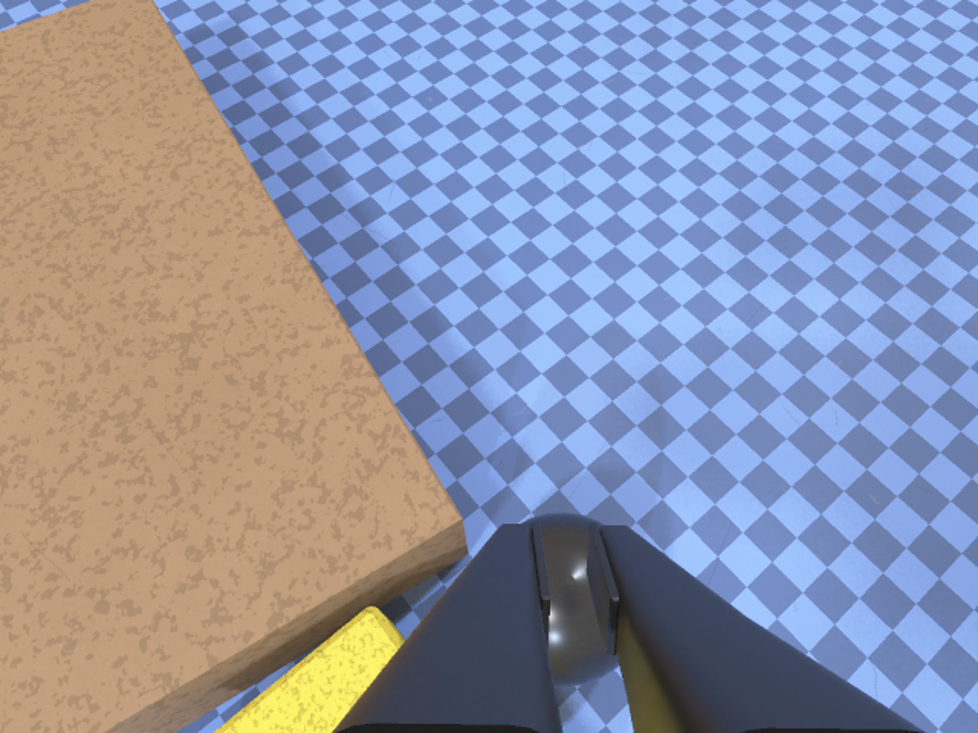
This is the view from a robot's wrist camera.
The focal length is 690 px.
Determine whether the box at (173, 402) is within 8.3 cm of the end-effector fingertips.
nope
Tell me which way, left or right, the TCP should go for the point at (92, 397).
left
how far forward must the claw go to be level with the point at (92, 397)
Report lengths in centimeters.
~8.2 cm
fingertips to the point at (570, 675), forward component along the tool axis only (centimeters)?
~4.2 cm
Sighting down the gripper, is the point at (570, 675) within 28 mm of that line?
nope
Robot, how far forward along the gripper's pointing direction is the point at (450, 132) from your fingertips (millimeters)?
~211 mm
